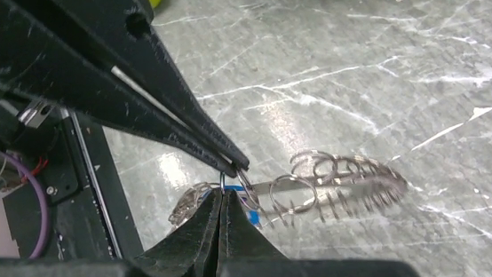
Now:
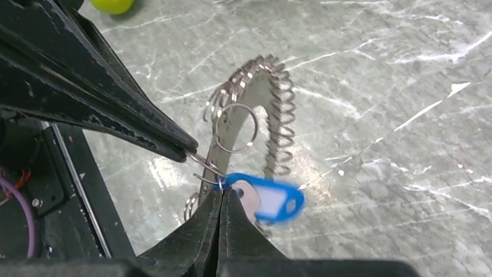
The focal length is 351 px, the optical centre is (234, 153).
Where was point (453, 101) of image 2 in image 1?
[474, 125]
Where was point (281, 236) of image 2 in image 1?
[290, 245]
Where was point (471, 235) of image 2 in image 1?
[482, 262]
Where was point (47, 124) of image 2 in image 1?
[67, 115]
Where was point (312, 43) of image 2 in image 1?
[335, 55]
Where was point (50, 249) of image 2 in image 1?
[60, 238]
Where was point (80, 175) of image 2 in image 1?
[95, 166]
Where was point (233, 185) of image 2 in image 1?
moved
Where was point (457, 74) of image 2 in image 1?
[481, 98]
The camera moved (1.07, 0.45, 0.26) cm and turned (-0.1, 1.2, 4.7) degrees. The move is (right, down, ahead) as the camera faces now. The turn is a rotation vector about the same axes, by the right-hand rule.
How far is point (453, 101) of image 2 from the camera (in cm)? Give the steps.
Same point in image 1: (474, 125)
Lens distortion: small
Without the rotation = (474, 125) rotated by (0.1, -1.2, -4.7) degrees = (460, 106)
Parallax in x = 460 - 453 = 7 px, too small to triangulate
Estimated depth ≈ 38.6 cm
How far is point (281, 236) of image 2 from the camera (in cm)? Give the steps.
Same point in image 1: (290, 245)
Lens distortion: small
Without the rotation = (290, 245) rotated by (0.1, -1.2, -4.7) degrees = (290, 239)
Parallax in x = 290 - 281 = 9 px, too small to triangulate
Estimated depth ≈ 38.5 cm
